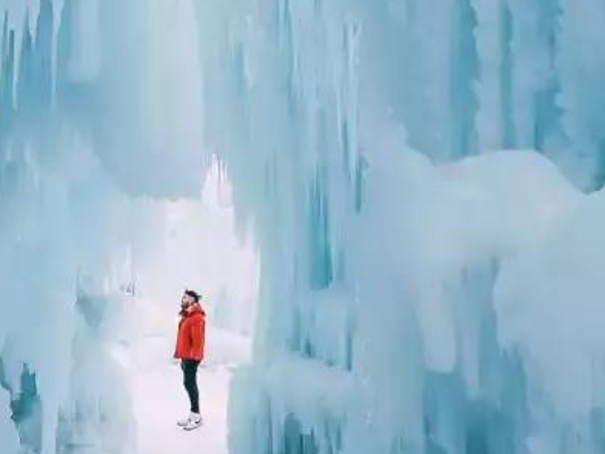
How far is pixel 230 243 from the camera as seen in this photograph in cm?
2252

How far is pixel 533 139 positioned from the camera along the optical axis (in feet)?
10.7

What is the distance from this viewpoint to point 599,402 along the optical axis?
104 inches

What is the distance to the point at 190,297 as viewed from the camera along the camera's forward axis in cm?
1315

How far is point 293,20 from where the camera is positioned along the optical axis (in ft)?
31.1

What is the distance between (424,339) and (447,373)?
0.13 meters

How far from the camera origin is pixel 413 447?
10.8ft

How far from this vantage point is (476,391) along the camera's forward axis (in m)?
3.04

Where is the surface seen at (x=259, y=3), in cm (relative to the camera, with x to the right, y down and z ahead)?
(-18, -93, 438)

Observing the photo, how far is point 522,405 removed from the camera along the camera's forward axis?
2.93m

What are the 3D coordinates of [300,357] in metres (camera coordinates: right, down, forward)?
(-0.03, 1.23, 10.31)

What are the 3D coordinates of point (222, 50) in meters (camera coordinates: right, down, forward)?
(-0.73, -1.62, 9.65)

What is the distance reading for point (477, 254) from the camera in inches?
118
